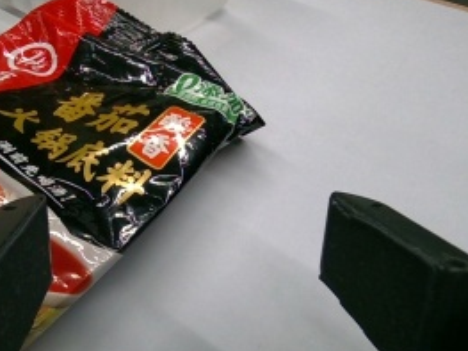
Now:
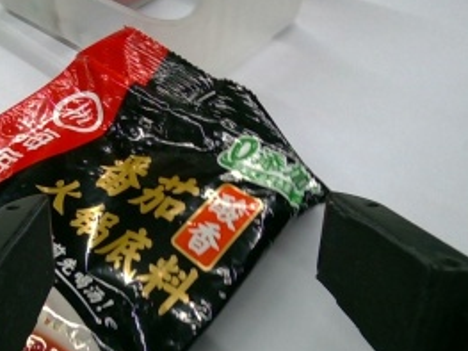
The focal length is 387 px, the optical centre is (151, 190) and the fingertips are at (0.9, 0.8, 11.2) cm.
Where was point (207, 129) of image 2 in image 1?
[155, 69]
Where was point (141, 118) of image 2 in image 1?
[94, 60]
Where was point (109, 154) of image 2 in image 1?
[65, 91]
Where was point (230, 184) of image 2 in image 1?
[176, 106]
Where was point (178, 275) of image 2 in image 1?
[134, 174]
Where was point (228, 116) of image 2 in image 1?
[173, 61]
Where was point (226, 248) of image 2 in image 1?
[175, 151]
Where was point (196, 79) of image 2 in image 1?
[143, 32]
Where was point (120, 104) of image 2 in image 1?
[73, 51]
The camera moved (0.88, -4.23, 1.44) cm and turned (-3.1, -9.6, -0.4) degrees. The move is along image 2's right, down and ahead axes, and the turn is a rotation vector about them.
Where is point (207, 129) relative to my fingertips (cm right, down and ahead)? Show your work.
In image 1: (155, 69)
Lens distortion: small
Corrected for the turn = (155, 69) rotated by (3.1, 9.6, 0.4) degrees = (222, 44)
Parallax in y = 44 - 129 = -85 px
Pixels from centre = 44 - 190 = -146 px
Depth = (focal length * move down - pixels from centre * move ahead) / parallax = (387 * (-4.23) - (-146) * 1.44) / (-85) = (-1637.01 - (-210.24)) / (-85) = -1426.77 / (-85) = 16.8 cm
Right of the camera = (x - centre x) * depth / focal length = (207 - 151) * 16.8 / 387 = 2.4 cm
Down from the camera = (y - centre y) * depth / focal length = (129 - 190) * 16.8 / 387 = -2.6 cm
From the fingertips = (right, down, depth) - fingertips = (2.4, -2.6, 16.8) - (0.9, 0.8, 11.2) = (1.5, -3.4, 5.6) cm
Between the fingers? no
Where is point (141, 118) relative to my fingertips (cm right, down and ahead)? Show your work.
In image 1: (94, 60)
Lens distortion: small
Corrected for the turn = (94, 60) rotated by (3.1, 9.6, 0.4) degrees = (160, 38)
Parallax in y = 38 - 118 = -80 px
Pixels from centre = 38 - 190 = -152 px
Depth = (focal length * move down - pixels from centre * move ahead) / parallax = (387 * (-4.23) - (-152) * 1.44) / (-80) = (-1637.01 - (-218.88)) / (-80) = -1418.13 / (-80) = 17.7 cm
Right of the camera = (x - centre x) * depth / focal length = (141 - 151) * 17.7 / 387 = -0.5 cm
Down from the camera = (y - centre y) * depth / focal length = (118 - 190) * 17.7 / 387 = -3.3 cm
From the fingertips = (right, down, depth) - fingertips = (-0.5, -3.3, 17.7) - (0.9, 0.8, 11.2) = (-1.4, -4.1, 6.5) cm
Between the fingers? no
